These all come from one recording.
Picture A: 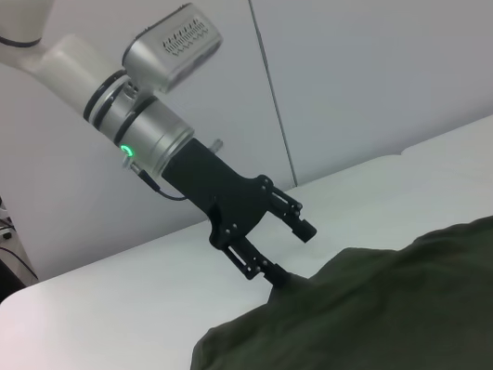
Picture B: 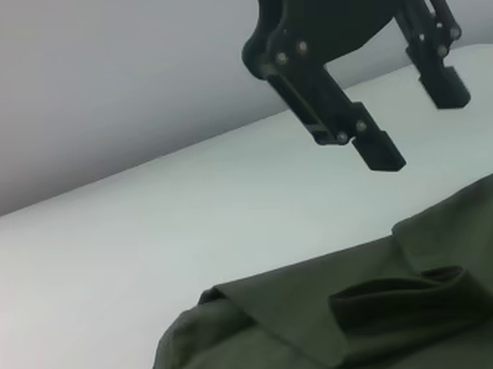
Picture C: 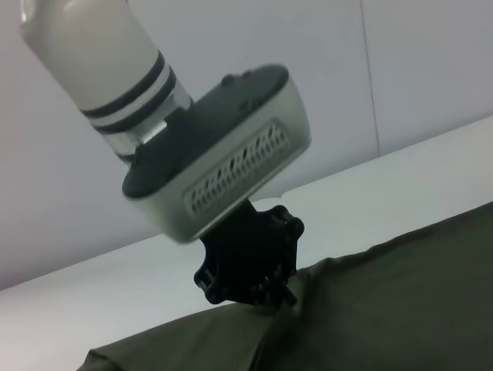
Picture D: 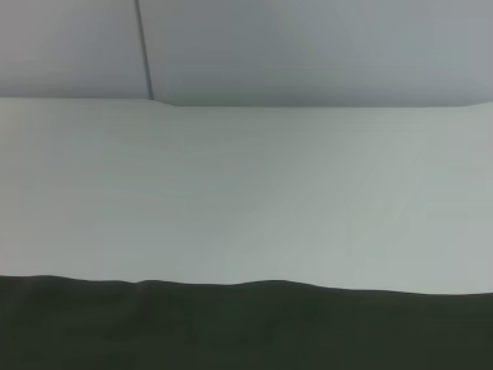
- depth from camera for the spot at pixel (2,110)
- approx. 94.5 cm
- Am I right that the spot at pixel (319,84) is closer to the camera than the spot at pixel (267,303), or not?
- no
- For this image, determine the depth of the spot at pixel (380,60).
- approx. 82.3 cm
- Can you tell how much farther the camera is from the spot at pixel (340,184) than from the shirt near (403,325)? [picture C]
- approx. 42.5 cm
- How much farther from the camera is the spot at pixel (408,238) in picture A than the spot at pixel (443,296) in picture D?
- 10.6 cm
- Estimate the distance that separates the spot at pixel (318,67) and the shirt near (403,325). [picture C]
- approx. 55.3 cm
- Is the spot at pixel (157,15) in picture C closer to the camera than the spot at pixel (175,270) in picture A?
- no
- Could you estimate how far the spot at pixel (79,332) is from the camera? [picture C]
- approx. 61.0 cm
